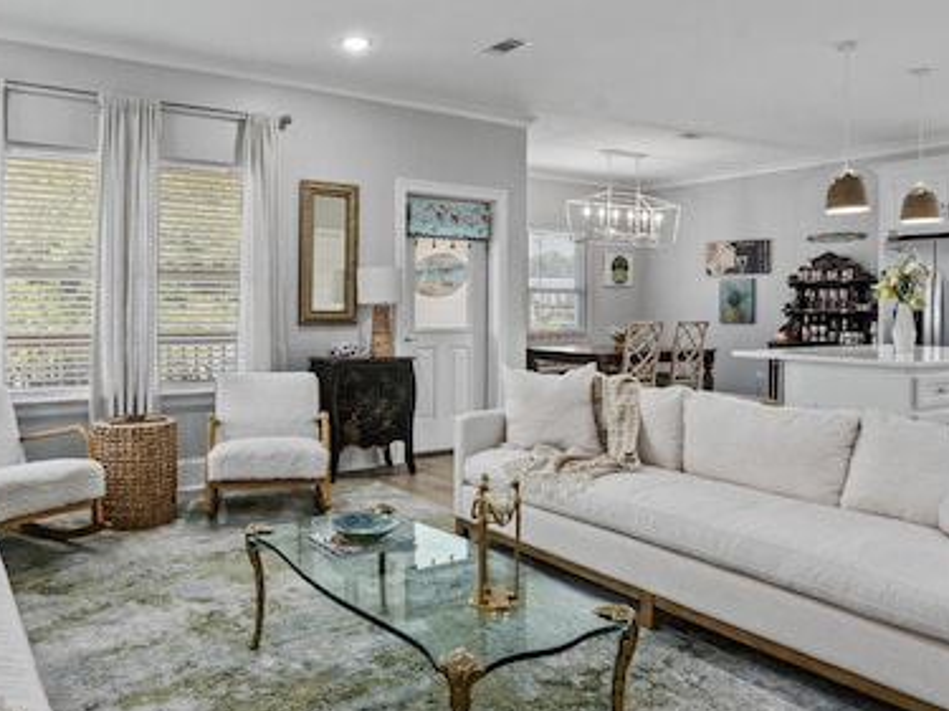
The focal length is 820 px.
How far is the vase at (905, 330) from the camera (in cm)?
502.0
